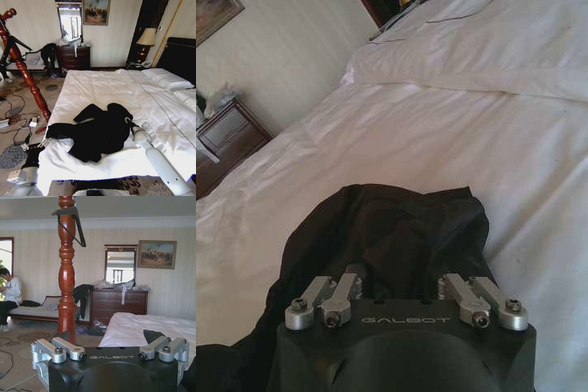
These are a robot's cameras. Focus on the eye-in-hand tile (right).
How far back from the surface at (x=467, y=235) is the surface at (x=202, y=210) along the optical axis? Close to 39.8 in.
Hey, which is nearer the camera, the surface at (x=242, y=263) or the surface at (x=556, y=96)? The surface at (x=556, y=96), by the look of it.
Which object, the surface at (x=231, y=266) or the surface at (x=297, y=189), has more distance to the camera? The surface at (x=297, y=189) is more distant.
Does the gap between the lens and the surface at (x=263, y=232) exceed 11 in? yep
What's the 3D distance the surface at (x=297, y=189) to the surface at (x=467, y=235)? I get 20.2 in.
Say how far the surface at (x=263, y=232) is from the surface at (x=242, y=263). I get 3.1 in.
